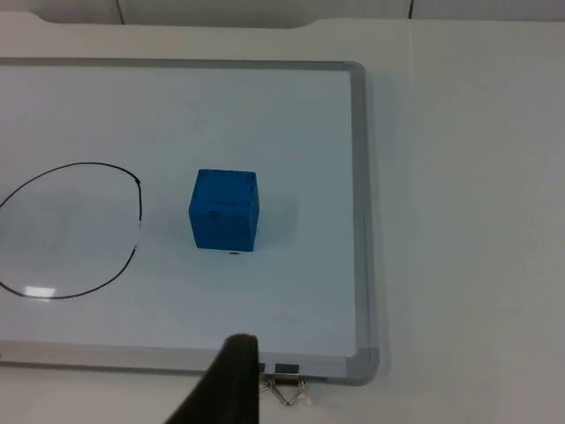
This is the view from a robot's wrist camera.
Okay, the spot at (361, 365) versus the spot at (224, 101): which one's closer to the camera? the spot at (361, 365)
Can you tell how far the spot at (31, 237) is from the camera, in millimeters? 483 millimetres
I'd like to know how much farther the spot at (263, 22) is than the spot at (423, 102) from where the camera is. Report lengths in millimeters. 150 millimetres
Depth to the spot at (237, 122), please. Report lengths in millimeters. 570 millimetres
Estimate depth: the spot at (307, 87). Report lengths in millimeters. 602 millimetres
